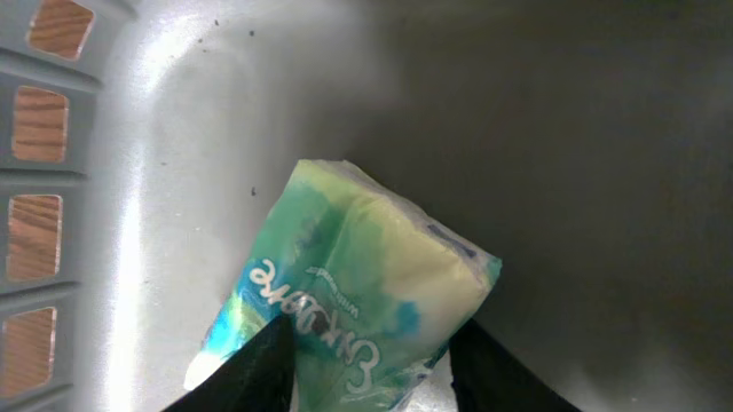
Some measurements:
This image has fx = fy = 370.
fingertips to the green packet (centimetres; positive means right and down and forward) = +0.1, -2.7, -1.0
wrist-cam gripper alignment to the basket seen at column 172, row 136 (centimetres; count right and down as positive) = -6.2, -4.0
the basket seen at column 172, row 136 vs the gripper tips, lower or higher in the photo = higher
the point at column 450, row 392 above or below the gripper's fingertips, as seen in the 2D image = below
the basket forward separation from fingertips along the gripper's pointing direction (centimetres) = 4.4
